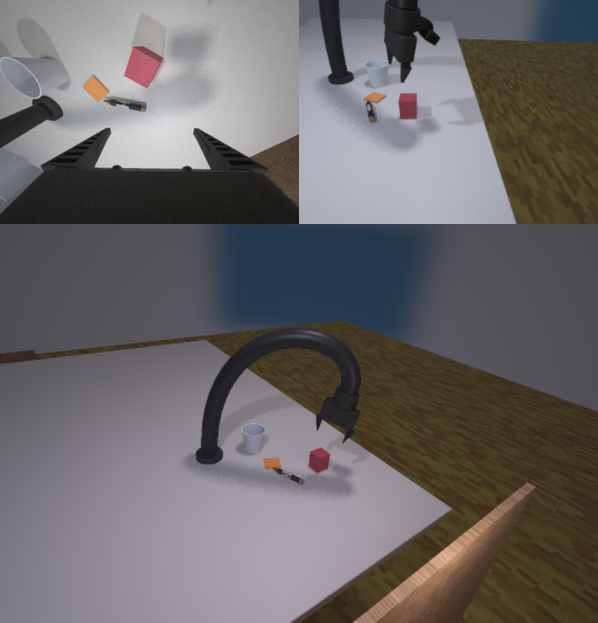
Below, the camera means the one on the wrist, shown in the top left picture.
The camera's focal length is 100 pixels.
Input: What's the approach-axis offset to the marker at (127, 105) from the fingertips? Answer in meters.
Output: 0.165 meters forward.
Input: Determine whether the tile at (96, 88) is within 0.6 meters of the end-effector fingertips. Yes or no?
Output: yes
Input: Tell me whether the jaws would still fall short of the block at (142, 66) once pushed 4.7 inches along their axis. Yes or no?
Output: no
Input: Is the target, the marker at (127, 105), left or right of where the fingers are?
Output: Left, that's it.
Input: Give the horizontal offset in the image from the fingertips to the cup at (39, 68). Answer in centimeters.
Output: It's 22.7 centimeters left.
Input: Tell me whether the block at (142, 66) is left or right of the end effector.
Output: Going by the photo, left.
